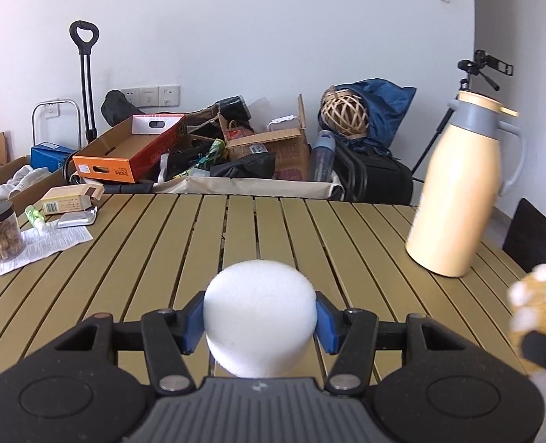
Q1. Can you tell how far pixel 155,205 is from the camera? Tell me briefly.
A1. Maybe 0.618 m.

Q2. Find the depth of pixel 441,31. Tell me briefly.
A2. About 1.007 m from the camera.

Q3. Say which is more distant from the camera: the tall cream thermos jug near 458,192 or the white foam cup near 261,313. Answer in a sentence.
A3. I'd go with the tall cream thermos jug.

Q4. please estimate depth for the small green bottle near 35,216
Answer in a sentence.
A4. Its depth is about 0.477 m.

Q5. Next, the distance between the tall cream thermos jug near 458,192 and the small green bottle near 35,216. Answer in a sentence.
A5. They're about 0.816 m apart.

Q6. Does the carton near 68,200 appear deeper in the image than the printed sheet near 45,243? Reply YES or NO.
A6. YES

